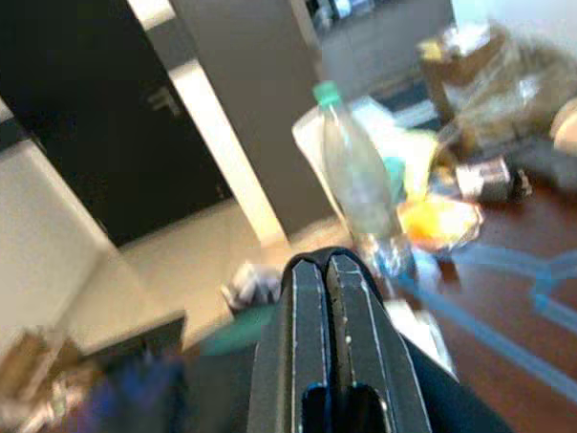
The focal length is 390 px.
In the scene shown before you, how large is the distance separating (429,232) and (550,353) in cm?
24.9

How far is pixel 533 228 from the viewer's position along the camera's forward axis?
0.52m

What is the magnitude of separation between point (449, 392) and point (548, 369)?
1.188 ft

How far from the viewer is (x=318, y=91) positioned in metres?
0.50

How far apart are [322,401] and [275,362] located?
0.41 inches

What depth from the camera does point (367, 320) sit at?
75 millimetres

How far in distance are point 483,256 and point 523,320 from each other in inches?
4.76

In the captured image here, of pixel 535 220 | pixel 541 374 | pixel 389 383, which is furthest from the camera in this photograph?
pixel 535 220

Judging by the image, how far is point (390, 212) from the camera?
0.52 metres

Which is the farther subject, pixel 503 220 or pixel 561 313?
pixel 503 220

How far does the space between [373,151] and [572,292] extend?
0.27 m

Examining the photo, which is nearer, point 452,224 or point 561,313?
point 561,313

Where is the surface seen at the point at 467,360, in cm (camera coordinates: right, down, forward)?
(18.7, 15.1, 40.6)

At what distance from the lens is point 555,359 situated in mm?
367

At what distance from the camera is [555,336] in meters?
0.38

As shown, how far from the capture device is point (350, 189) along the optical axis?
52.1cm

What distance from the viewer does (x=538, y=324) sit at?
401 mm

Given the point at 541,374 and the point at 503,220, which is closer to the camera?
the point at 541,374

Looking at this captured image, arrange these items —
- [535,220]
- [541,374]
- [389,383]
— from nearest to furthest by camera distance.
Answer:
[389,383]
[541,374]
[535,220]

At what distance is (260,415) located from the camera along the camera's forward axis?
0.211 feet

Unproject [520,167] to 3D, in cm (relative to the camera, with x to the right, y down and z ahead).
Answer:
(36.8, -7.8, 61.4)

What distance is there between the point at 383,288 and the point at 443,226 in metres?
0.14

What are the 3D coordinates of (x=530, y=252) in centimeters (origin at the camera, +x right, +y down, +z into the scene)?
(30.4, 4.5, 48.5)
